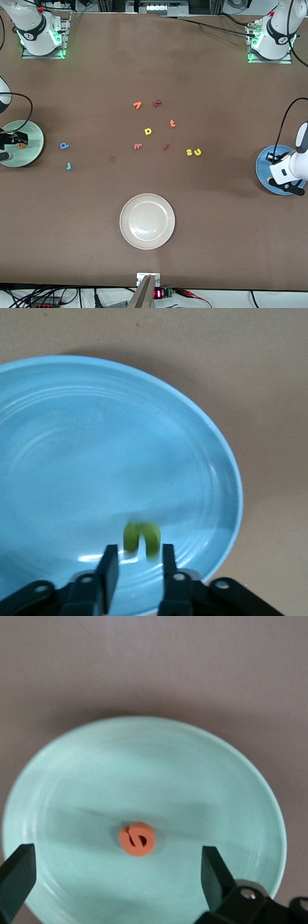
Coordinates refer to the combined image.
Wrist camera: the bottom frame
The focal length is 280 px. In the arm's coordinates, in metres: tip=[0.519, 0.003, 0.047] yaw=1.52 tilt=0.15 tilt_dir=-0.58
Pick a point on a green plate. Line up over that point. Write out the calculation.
Green plate: at (196, 763)
Spot straight below the gripper: (129, 812)
Error right in the picture ≈ 0.048 m
Error up in the picture ≈ 0.040 m
Picture right, in the arm's axes = (cos(yaw), sin(yaw)) = (cos(1.52), sin(1.52)) = (0.051, 0.999)
Picture up, in the arm's axes = (-sin(yaw), cos(yaw)) = (-0.999, 0.051)
Move = error right × picture right + error up × picture up = 0.048 × (0.051, 0.999) + 0.040 × (-0.999, 0.051) = (-0.038, 0.050) m
Target = tip + move = (0.519, 0.003) + (-0.038, 0.050) = (0.481, 0.053) m
Length of the move = √((-0.038)² + 0.050²) = 0.063 m
Lined up before moving (within 0.02 m)? 0.063 ≥ 0.02, so no
